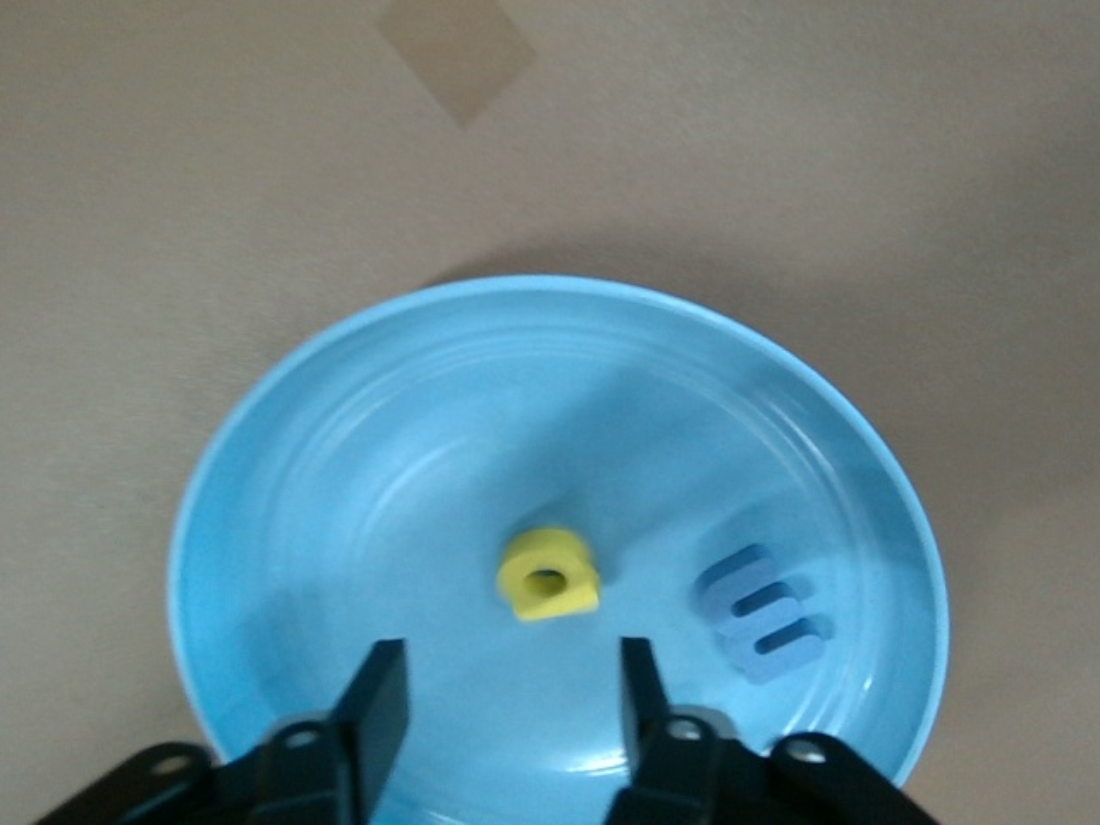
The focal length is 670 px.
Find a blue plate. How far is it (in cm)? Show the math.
Position in the image: (471, 413)
Edge pixels: (174, 550), (935, 550)
Apparent span = 935 - 174 = 761 px
Real span: about 18.2 cm
Depth = focal length * real span / apparent span = 670 * 18.2 / 761 = 16.0 cm
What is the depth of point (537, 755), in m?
0.201
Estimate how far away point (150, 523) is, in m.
0.194
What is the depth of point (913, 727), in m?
0.169
